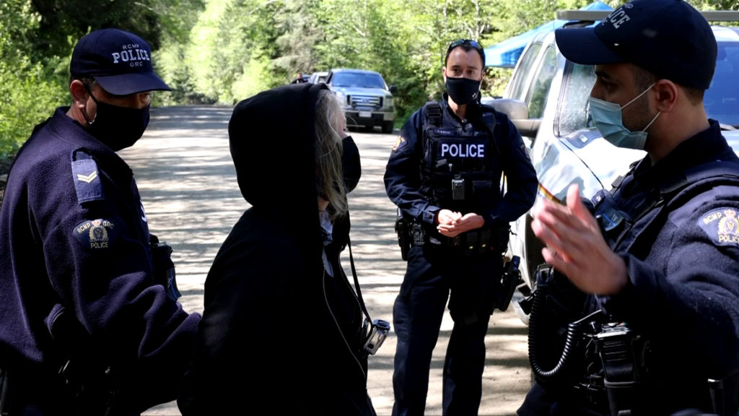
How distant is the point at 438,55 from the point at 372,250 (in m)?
24.5

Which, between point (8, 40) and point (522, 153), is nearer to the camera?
point (522, 153)

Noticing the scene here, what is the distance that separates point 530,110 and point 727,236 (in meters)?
4.72

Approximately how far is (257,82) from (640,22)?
5963 cm

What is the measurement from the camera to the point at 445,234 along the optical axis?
456cm

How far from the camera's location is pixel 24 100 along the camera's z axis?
16.1m

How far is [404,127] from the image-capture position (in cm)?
491

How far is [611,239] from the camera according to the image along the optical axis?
2406 millimetres

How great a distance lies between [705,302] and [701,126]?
638mm

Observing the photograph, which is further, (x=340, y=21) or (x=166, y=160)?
(x=340, y=21)

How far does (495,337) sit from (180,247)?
4344mm

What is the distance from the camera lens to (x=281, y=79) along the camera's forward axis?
183 ft

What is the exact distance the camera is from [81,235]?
2566 mm

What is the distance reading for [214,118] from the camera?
121 feet

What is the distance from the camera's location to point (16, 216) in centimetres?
271

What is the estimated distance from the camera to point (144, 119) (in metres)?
3.21

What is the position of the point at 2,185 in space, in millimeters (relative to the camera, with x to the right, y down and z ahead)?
(-5499, -330, 12797)

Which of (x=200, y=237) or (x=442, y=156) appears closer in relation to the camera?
(x=442, y=156)

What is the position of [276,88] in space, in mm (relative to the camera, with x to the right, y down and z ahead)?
(-266, -340, 2434)

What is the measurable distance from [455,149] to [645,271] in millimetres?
2793

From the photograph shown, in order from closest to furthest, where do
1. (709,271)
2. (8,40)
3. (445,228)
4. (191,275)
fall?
(709,271), (445,228), (191,275), (8,40)

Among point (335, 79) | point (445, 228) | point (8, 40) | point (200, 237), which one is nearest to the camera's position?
point (445, 228)

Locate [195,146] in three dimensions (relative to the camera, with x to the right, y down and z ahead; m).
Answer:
(-4.43, -1.56, 21.80)
